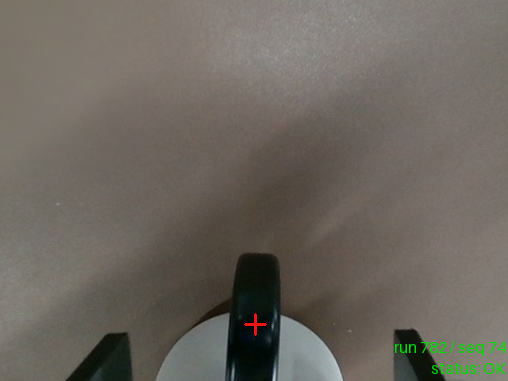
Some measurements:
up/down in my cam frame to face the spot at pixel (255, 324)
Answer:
up
